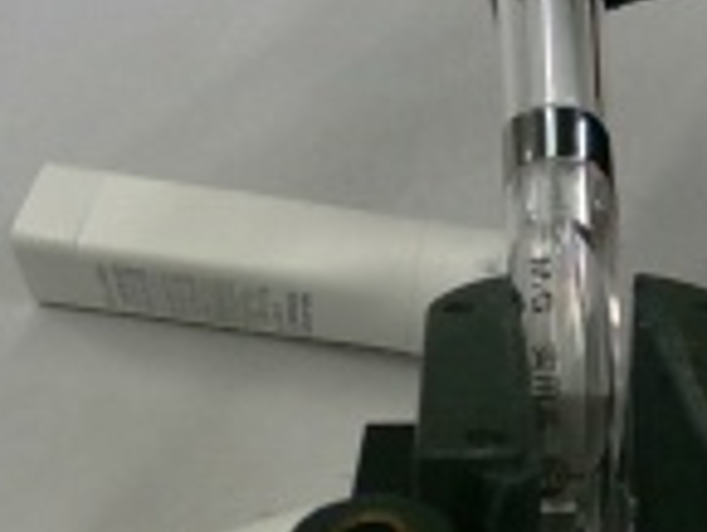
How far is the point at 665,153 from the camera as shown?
0.778 feet

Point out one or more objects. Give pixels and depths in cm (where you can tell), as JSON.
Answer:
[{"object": "clear pen", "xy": [548, 124]}, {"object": "small white carton", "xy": [236, 261], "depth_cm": 18.7}]

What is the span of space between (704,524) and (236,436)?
0.412 feet

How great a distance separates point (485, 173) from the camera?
23.1 cm

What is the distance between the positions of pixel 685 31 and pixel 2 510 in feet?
0.634

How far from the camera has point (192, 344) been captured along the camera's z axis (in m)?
0.201

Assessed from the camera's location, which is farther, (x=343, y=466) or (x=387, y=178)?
(x=387, y=178)

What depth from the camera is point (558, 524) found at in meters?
0.088

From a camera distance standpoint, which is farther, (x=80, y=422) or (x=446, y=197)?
(x=446, y=197)

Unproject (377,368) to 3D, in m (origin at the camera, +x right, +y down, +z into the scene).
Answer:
(0.005, 0.019, 0.198)

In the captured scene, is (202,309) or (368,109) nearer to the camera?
(202,309)

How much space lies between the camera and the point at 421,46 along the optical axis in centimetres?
25.7

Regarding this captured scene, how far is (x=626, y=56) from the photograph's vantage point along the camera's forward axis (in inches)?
10.16

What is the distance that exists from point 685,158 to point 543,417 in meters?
0.164

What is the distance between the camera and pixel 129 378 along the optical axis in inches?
7.71

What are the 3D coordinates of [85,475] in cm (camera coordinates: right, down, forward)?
(-4.4, 3.5, 18.3)

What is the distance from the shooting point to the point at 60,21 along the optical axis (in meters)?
0.256

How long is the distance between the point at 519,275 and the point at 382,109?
0.154m
